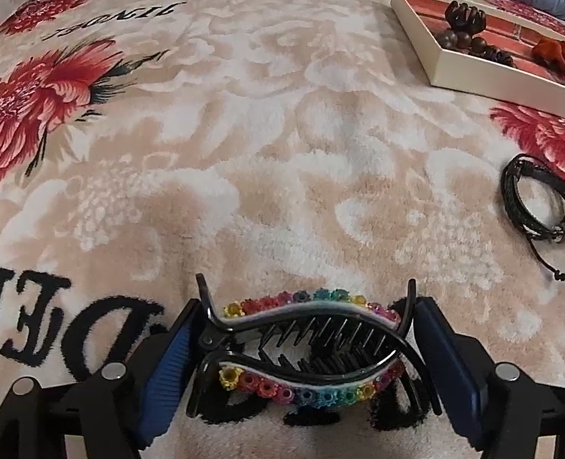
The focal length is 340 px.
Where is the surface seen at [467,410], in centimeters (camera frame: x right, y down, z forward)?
(4.1, 4.2, 6.2)

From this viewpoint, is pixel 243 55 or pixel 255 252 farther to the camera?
pixel 243 55

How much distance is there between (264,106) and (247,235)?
0.343ft

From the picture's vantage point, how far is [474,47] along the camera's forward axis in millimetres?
290

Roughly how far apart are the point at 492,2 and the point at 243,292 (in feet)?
2.585

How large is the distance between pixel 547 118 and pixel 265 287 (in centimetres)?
28.8

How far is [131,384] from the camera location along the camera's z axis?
7.0 cm

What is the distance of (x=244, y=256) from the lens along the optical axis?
0.151 meters

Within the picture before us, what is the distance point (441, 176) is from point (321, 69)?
132 millimetres

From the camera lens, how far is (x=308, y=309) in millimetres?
100

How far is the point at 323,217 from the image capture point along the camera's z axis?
164 millimetres

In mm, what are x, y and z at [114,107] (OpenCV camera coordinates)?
(-128, -90, 223)

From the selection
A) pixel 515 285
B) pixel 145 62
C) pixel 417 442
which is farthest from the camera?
pixel 145 62

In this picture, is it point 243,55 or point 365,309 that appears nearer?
point 365,309

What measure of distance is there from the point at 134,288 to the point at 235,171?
82 millimetres

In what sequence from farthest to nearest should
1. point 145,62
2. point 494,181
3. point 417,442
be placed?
point 145,62 > point 494,181 > point 417,442

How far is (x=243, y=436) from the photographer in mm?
102

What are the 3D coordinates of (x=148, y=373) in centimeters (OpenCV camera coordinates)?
(-3.3, 3.5, 7.3)

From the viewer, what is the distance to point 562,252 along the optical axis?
150mm

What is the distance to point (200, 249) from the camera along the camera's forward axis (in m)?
0.153

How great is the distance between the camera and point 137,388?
0.069m

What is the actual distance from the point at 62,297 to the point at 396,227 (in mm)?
166

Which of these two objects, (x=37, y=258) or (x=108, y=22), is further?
(x=108, y=22)
